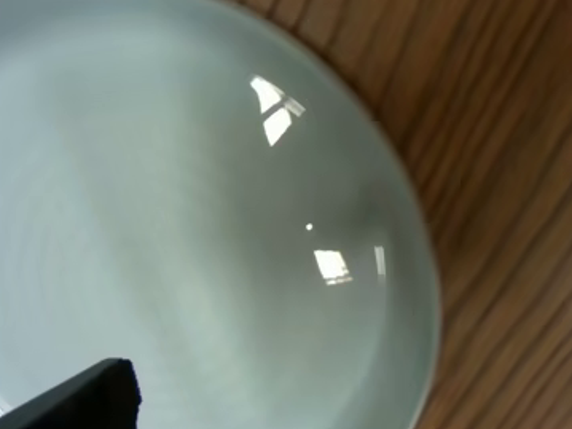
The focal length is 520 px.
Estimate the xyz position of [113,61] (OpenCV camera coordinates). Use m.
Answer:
(-0.051, -0.046, 0.161)

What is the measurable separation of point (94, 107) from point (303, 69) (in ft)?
0.217

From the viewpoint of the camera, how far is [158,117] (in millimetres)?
163

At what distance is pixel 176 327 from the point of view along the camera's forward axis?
7.16 inches

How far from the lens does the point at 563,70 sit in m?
0.135

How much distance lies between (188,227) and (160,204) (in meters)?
0.011

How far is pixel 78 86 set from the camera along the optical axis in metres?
0.166

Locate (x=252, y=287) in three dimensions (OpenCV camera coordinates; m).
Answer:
(-0.010, 0.024, 0.172)

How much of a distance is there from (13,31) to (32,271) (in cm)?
7.8

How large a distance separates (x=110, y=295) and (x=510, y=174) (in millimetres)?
136

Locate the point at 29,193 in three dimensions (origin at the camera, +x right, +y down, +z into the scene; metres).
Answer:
(-0.082, -0.007, 0.179)

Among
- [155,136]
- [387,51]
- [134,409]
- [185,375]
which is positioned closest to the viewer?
[134,409]

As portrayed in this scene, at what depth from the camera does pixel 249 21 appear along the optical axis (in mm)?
149

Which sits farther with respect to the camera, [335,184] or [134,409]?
[335,184]

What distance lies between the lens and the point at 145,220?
0.569 feet

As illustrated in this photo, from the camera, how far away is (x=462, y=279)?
0.157 metres

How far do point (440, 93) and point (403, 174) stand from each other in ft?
0.085

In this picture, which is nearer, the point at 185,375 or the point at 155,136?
the point at 155,136

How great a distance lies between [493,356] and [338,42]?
0.110 m

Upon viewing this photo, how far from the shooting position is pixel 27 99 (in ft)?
0.560

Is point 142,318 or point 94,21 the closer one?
point 94,21

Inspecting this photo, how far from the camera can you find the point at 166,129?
0.164 meters

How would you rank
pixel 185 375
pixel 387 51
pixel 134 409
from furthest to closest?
pixel 185 375 > pixel 387 51 > pixel 134 409
